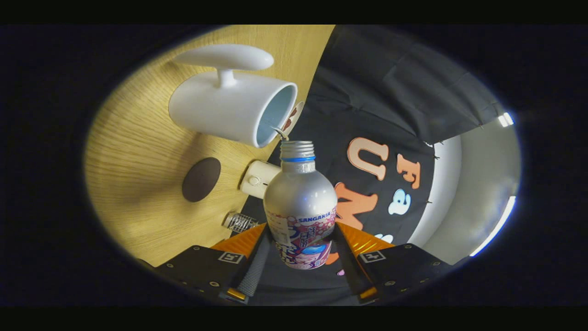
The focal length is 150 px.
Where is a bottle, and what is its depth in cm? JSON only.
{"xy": [301, 196], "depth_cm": 10.4}
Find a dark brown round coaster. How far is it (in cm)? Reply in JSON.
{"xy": [203, 174], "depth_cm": 20.2}
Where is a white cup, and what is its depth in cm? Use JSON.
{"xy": [227, 105], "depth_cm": 8.4}
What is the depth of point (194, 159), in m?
0.165
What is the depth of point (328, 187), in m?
0.116
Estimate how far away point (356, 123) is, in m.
0.839
